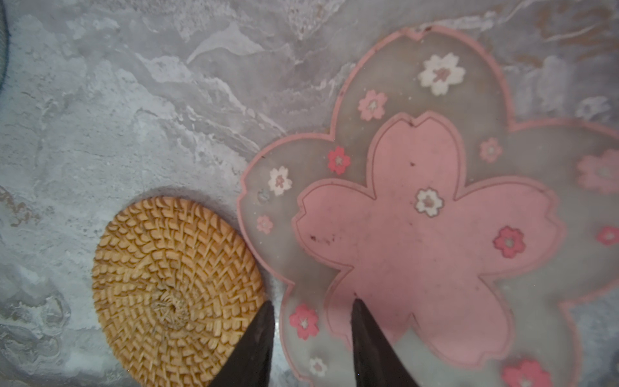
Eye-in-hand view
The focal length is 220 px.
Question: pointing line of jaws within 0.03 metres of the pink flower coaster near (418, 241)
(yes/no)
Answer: No

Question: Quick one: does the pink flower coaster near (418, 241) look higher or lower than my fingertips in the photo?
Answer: In the photo, the pink flower coaster near (418, 241) appears higher than the fingertips.

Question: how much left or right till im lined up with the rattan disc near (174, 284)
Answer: 0.070 metres to the left to line up with the rattan disc near (174, 284).

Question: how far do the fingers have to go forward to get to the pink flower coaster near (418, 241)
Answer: Approx. 0.009 metres.

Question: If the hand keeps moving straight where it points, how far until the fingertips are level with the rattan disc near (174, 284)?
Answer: Looks like 0.019 metres.

